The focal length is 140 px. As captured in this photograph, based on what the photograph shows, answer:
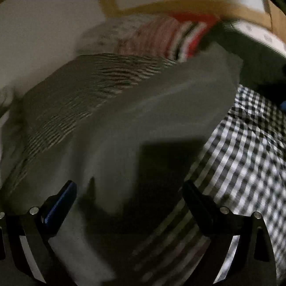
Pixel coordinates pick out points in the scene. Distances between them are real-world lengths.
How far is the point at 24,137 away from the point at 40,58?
68.3 cm

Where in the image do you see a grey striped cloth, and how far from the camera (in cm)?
(79, 92), 32.8 cm

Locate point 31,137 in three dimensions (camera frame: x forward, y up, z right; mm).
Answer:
(261, 18, -283)

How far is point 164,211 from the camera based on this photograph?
0.117 meters

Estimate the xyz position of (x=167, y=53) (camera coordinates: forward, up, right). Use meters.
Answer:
(0.321, 0.254, 0.077)

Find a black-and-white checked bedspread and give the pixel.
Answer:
(259, 154)

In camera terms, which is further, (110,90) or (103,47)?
(103,47)

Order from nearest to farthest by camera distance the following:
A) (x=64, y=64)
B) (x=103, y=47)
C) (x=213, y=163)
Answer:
(x=213, y=163), (x=103, y=47), (x=64, y=64)

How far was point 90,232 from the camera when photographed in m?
0.110

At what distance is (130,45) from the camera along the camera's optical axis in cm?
40.5

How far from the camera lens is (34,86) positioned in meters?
0.616

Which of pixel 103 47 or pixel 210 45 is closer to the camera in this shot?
pixel 210 45

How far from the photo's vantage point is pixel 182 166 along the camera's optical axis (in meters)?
0.138

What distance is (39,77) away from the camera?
62.0 cm

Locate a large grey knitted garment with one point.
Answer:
[136, 123]

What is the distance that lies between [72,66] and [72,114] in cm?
51.1

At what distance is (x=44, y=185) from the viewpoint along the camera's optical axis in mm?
149

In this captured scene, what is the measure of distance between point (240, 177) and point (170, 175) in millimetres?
81

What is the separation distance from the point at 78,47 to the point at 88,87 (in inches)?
24.04

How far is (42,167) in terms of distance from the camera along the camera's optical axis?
17.4 centimetres

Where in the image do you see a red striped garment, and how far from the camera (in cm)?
[167, 37], 31.0 cm
